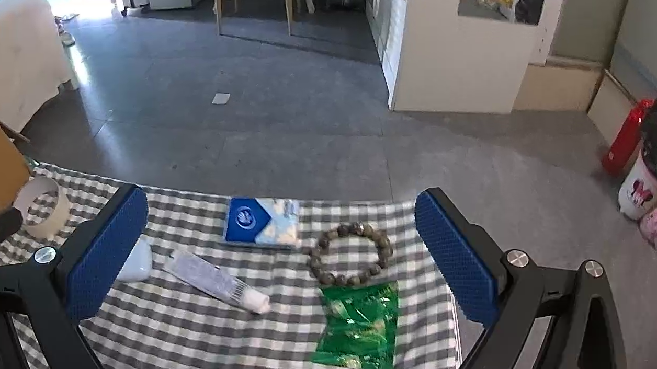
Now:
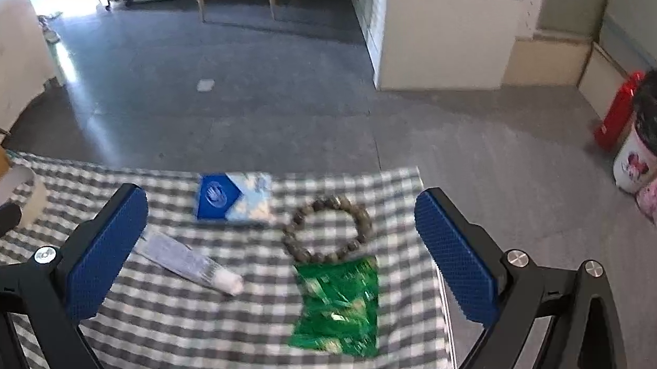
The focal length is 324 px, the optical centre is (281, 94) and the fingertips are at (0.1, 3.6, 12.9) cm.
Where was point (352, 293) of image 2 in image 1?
[373, 314]
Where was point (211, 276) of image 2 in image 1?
[240, 295]
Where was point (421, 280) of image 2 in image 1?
[436, 304]
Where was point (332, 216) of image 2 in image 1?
[356, 241]
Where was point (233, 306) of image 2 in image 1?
[260, 324]
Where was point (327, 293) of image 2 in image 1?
[350, 314]
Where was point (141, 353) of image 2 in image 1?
[167, 366]
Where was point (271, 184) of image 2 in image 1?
[299, 210]
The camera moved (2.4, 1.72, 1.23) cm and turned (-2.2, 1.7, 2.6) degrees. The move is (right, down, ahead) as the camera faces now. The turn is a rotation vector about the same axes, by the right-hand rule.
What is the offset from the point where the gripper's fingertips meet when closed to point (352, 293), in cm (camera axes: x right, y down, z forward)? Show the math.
Same point in image 1: (373, 314)
Lens distortion: too large to triangulate
Depth ≈ 21.7 cm
Right of the camera ≈ 5.6 cm
Down from the camera ≈ 15.8 cm
Offset = (right, down, depth) - fingertips = (5.6, 15.8, 21.7) - (0.1, 3.6, 12.9) = (5.5, 12.2, 8.8) cm
If I closed now, would that point be between the fingertips? no
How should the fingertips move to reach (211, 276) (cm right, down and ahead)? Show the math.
Same point in image 1: (240, 295)
Lens distortion: too large to triangulate
Depth ≈ 24.2 cm
Right of the camera ≈ -6.0 cm
Down from the camera ≈ 15.7 cm
Offset = (right, down, depth) - fingertips = (-6.0, 15.7, 24.2) - (0.1, 3.6, 12.9) = (-6.1, 12.1, 11.3) cm
If I closed now, would that point be between the fingertips? no
